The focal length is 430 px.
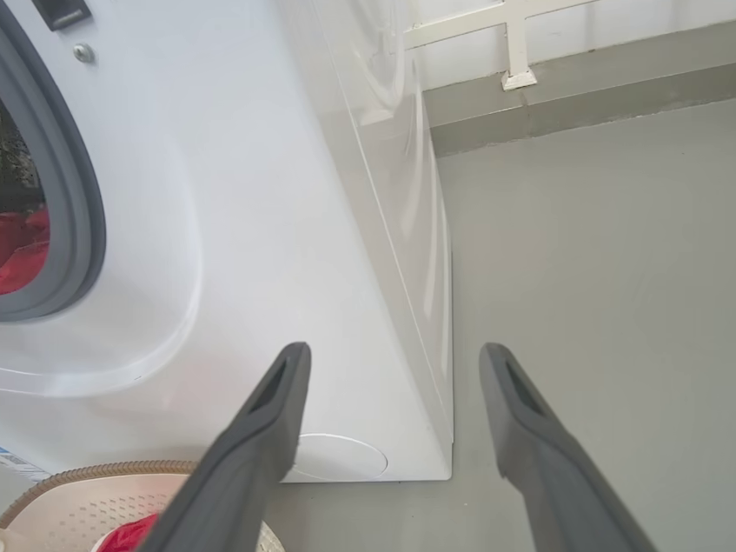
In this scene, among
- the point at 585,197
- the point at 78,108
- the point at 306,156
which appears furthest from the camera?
the point at 585,197

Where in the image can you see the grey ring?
(77, 192)

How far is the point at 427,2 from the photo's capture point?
2.742 feet

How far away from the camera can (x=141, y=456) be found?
1.448ft

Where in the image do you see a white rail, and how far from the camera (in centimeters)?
[517, 26], 81.8 centimeters

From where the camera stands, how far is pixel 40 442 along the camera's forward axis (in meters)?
0.449

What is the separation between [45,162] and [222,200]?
0.104 meters

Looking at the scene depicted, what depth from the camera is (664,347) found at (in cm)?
45.7

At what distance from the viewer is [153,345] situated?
1.062 ft

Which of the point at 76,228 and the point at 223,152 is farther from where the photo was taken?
the point at 76,228

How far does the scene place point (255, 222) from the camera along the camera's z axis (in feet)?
0.702

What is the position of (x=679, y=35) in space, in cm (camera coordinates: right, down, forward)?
(65.6, -51.0, 86.4)

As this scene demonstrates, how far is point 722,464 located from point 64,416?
0.604 m

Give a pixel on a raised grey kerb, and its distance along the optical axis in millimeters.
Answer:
(652, 86), 772 millimeters

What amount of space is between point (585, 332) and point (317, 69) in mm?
459

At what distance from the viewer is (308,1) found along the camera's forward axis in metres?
0.173

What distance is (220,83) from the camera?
0.169 metres

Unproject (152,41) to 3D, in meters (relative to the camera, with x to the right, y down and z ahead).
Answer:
(-0.082, -0.089, 0.162)

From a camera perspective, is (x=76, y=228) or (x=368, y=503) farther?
(x=368, y=503)

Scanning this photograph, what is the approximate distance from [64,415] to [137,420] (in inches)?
3.12
